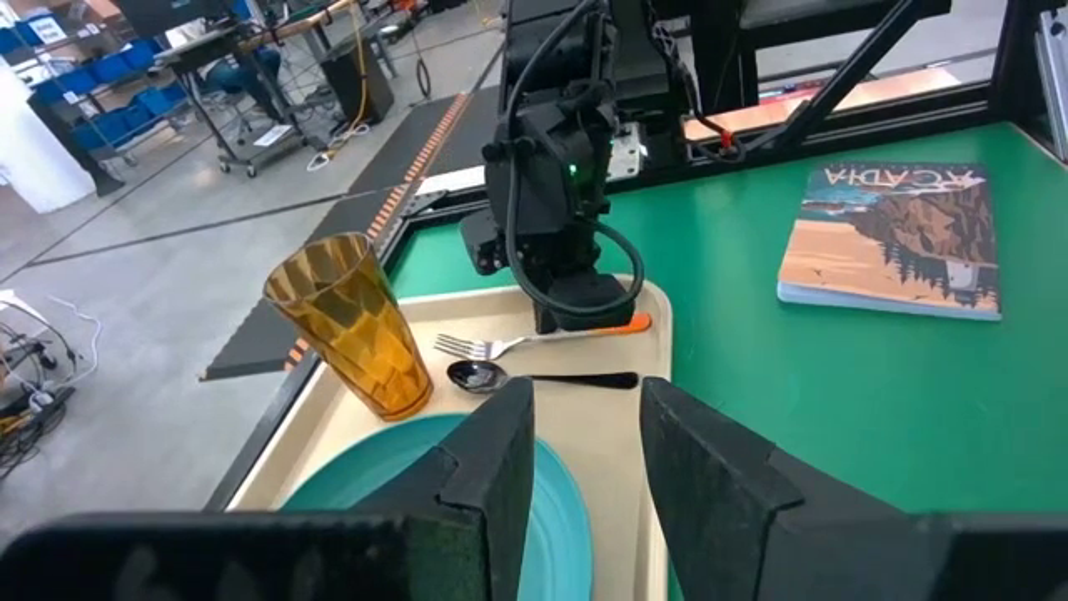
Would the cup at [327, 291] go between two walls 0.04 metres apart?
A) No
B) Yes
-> A) No
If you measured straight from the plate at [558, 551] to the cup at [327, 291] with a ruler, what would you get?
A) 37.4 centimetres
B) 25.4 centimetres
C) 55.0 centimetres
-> B) 25.4 centimetres
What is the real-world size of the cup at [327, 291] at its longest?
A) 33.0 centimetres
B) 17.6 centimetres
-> B) 17.6 centimetres
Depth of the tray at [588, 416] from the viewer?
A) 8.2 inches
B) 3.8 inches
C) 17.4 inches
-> C) 17.4 inches
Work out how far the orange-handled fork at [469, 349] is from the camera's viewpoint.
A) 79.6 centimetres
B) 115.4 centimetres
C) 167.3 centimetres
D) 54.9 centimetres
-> D) 54.9 centimetres
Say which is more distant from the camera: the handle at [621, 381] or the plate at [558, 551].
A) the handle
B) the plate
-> A) the handle
